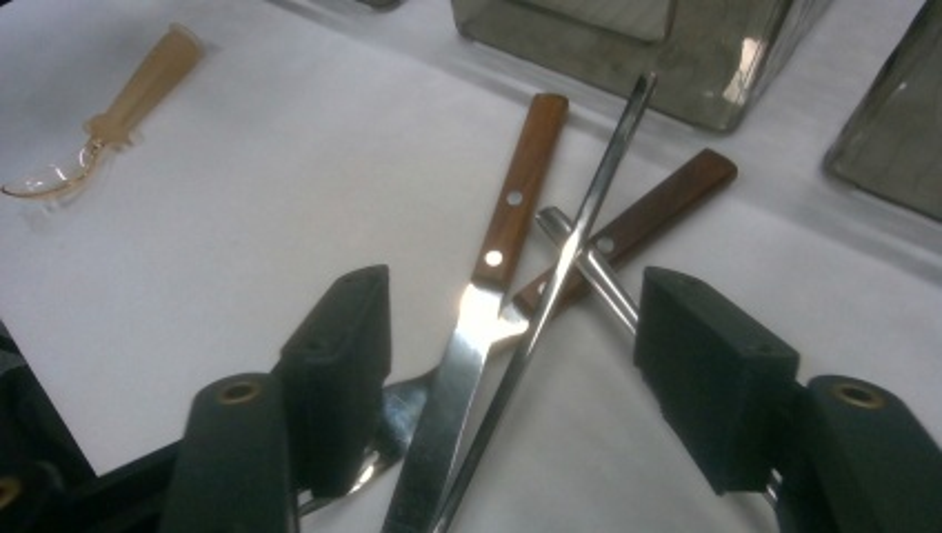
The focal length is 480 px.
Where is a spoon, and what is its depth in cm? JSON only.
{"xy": [174, 54], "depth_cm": 27.1}
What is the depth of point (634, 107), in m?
0.186
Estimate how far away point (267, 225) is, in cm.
21.1
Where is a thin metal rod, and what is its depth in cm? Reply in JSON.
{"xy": [625, 127], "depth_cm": 18.3}
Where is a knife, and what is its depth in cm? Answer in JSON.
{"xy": [423, 478], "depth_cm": 14.1}
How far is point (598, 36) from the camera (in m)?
0.196
